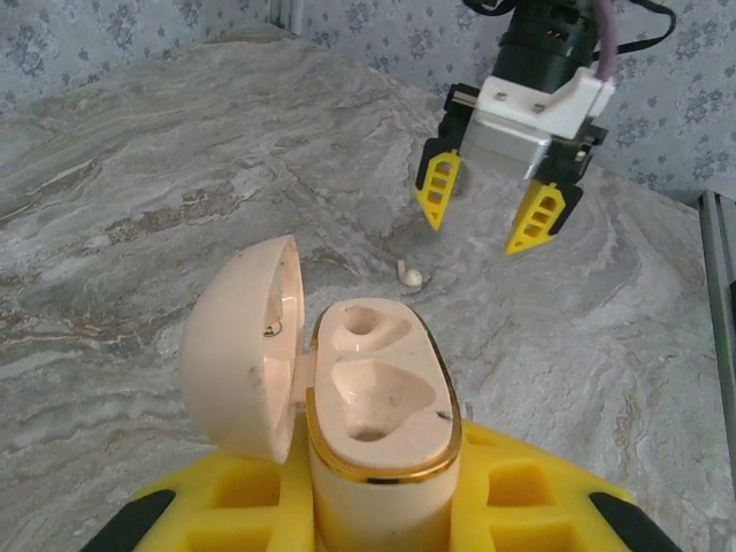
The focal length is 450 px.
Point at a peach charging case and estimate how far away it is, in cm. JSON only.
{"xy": [372, 384], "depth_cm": 6.8}
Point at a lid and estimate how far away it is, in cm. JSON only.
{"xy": [244, 332], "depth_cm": 6.0}
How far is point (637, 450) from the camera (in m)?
0.332
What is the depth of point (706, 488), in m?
0.324
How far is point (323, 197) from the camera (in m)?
0.446
